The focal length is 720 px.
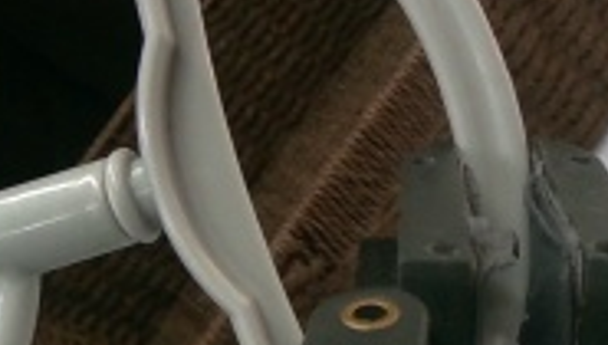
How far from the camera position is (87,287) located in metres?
0.513

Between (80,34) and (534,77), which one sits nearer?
(534,77)

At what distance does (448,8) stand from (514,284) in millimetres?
35

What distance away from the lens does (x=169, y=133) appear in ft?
0.286

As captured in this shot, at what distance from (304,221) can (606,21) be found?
6.53 inches

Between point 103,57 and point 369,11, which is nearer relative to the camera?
point 369,11

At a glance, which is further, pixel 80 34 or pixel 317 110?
pixel 80 34

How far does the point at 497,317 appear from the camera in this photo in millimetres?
85

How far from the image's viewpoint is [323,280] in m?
0.282

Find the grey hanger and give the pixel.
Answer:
(465, 77)

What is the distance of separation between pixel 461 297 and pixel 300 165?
0.447 metres

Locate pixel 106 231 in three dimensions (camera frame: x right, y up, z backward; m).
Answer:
(-0.021, -0.007, -0.085)

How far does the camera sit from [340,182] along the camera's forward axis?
10.74 inches

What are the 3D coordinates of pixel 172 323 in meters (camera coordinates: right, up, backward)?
(-0.089, -0.105, -0.525)

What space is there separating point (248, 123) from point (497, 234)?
45.3 cm

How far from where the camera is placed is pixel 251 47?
51.7 cm

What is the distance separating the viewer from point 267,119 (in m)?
0.535

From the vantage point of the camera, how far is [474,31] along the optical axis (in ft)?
0.279
